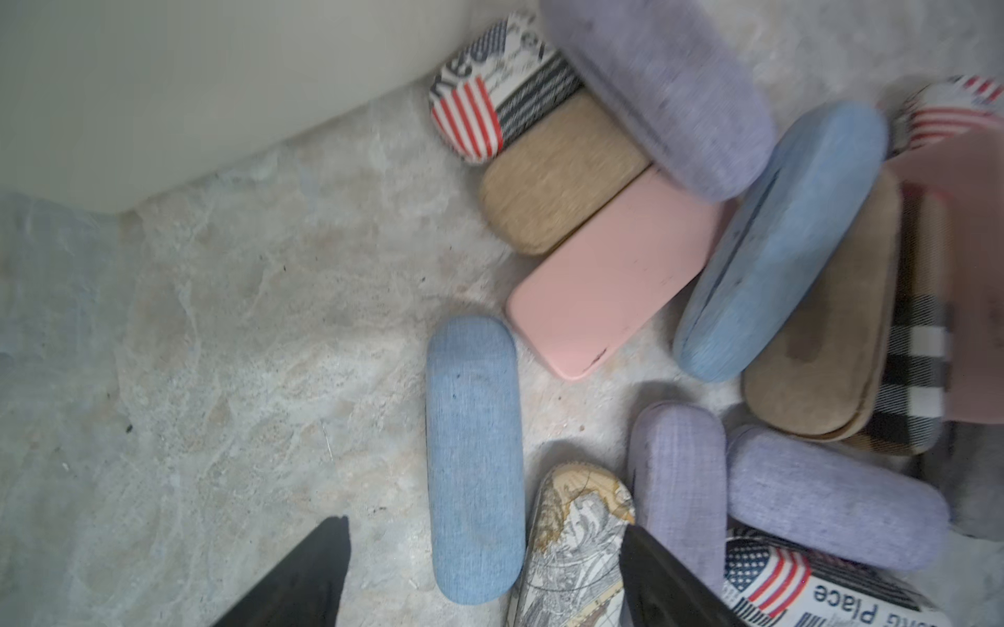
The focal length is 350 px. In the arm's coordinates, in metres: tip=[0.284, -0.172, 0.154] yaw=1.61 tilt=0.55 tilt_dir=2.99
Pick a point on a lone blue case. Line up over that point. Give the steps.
Lone blue case: at (473, 434)
Where the gripper would land: (467, 435)
Gap right in the picture: about 0.004 m
Gap up in the picture: about 0.001 m
Picture right, in the arm's axes = (cos(yaw), sin(yaw)) = (cos(1.61), sin(1.61)) = (-0.039, 0.999)
Picture up, in the arm's axes = (-sin(yaw), cos(yaw)) = (-0.999, -0.039)
Move = gap right * picture right + gap up * picture up = 0.004 * (-0.039, 0.999) + 0.001 * (-0.999, -0.039) = (-0.001, 0.004) m
Goal = tip + move = (0.284, -0.172) + (-0.001, 0.004) = (0.283, -0.168) m
Length of the move = sqrt((-0.001)^2 + 0.004^2) = 0.004 m
Lined up to begin with (within 0.02 m)? 0.004 < 0.02, so yes
